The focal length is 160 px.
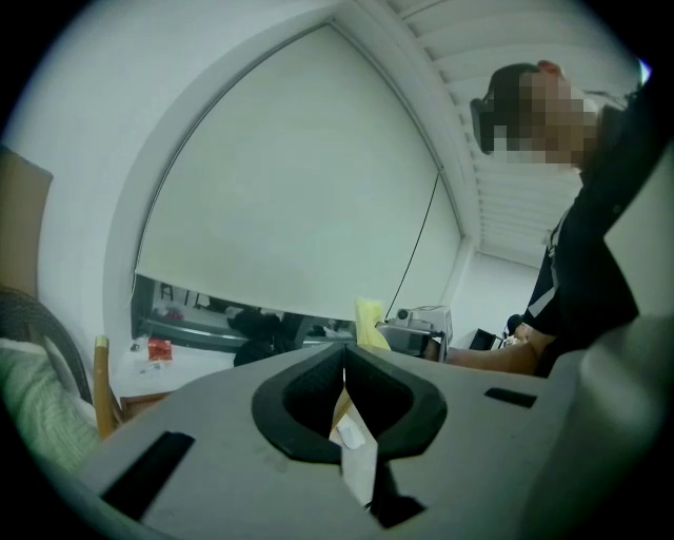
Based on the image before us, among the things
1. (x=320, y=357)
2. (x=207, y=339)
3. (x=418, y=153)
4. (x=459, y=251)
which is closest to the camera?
(x=320, y=357)

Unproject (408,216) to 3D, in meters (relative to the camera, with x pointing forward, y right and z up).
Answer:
(1.240, 0.573, 0.419)

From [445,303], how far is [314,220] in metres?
2.86

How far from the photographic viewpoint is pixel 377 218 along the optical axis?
102.7 centimetres

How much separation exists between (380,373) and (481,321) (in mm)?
3905

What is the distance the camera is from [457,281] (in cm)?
248.8

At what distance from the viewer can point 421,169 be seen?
1221 mm

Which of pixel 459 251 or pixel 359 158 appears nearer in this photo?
pixel 359 158

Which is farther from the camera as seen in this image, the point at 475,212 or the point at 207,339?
the point at 475,212

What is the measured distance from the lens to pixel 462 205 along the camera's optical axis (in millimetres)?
1846

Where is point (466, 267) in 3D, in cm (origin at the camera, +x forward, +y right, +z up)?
(253.2, 237.3, -1.1)

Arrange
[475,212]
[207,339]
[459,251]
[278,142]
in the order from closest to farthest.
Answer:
[278,142], [207,339], [475,212], [459,251]

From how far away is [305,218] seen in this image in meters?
0.74

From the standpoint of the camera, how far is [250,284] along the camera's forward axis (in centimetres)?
65.4

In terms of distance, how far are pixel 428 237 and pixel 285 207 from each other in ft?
4.91

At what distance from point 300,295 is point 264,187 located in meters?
0.55

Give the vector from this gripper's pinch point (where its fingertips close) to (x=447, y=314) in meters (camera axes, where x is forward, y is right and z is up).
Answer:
(0.106, 0.160, -0.022)

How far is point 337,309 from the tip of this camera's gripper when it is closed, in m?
0.94

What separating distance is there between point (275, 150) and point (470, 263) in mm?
3621

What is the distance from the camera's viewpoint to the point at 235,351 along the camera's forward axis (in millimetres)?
744

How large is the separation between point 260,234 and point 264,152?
1.153 feet

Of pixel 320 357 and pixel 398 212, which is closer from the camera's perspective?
pixel 320 357

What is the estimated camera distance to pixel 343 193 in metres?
0.82

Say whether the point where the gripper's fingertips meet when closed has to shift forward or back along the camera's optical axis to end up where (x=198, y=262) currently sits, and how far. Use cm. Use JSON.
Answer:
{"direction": "forward", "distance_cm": 39.5}

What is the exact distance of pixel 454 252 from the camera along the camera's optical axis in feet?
7.80

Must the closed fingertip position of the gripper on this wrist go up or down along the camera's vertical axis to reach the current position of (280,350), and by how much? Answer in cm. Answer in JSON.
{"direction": "down", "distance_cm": 41.3}

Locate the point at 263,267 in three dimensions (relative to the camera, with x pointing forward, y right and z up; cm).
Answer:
(67.4, -33.9, -0.3)
